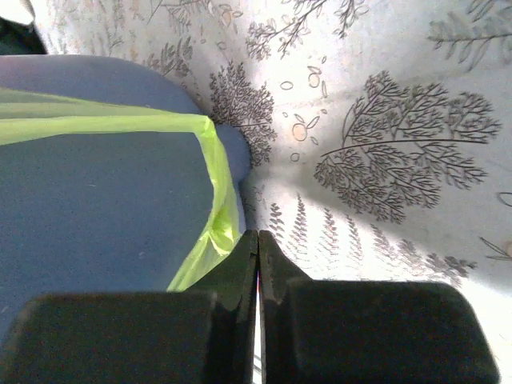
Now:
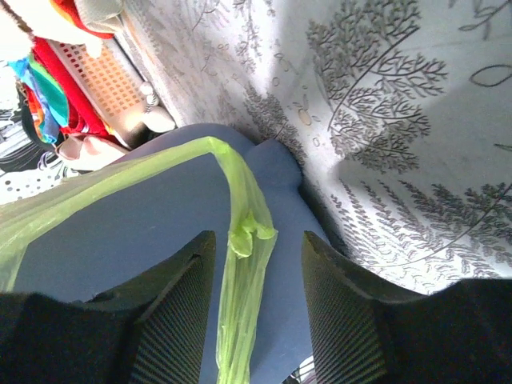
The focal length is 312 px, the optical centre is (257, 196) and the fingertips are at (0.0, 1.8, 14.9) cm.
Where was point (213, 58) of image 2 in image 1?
[198, 8]
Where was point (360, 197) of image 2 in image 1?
[311, 218]
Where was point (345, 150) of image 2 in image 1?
[328, 179]
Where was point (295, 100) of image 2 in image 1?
[300, 114]
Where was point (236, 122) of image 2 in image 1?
[177, 83]
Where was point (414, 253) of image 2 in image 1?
[337, 277]
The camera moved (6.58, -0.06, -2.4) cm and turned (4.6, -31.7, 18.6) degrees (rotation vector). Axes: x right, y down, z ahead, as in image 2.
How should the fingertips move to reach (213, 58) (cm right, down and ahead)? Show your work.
Same point in image 1: (198, 8)
Lens distortion: small
Corrected for the turn = (198, 8) rotated by (-4.6, 31.7, -18.6) degrees = (319, 40)
Shift in x = 319 − 213 = 106 px
Pixels from centre = 319 − 257 = 62 px
Depth = (focal length × move right − pixels from centre × move ahead) / shift = (312 × 6.58 − 62 × (-2.4)) / 106 = (2052.96 − (-148.8)) / 106 = 2201.76 / 106 = 20.8 cm
Right of the camera = (x − centre x) × depth / focal length = (213 − 257) × 20.8 / 312 = -2.9 cm
Down from the camera = (y − centre y) × depth / focal length = (58 − 196) × 20.8 / 312 = -9.2 cm
From the fingertips = (right, down, depth) − fingertips = (-2.9, -9.2, 20.8) − (0.0, 1.8, 14.9) = (-2.9, -11.0, 5.9) cm
Between the fingers? no
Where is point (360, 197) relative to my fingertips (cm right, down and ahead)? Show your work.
Same point in image 1: (311, 218)
Lens distortion: small
Corrected for the turn = (311, 218) rotated by (-4.6, 31.7, -18.6) degrees = (542, 195)
Shift in x = 542 − 360 = 182 px
Pixels from centre = 542 − 257 = 285 px
Depth = (focal length × move right − pixels from centre × move ahead) / shift = (312 × 6.58 − 285 × (-2.4)) / 182 = (2052.96 − (-684)) / 182 = 2736.96 / 182 = 15.0 cm
Right of the camera = (x − centre x) × depth / focal length = (360 − 257) × 15.0 / 312 = 5.0 cm
Down from the camera = (y − centre y) × depth / focal length = (197 − 196) × 15.0 / 312 = 0.0 cm
From the fingertips = (right, down, depth) − fingertips = (5.0, 0.0, 15.0) − (0.0, 1.8, 14.9) = (5.0, -1.8, 0.1) cm
Between the fingers? no
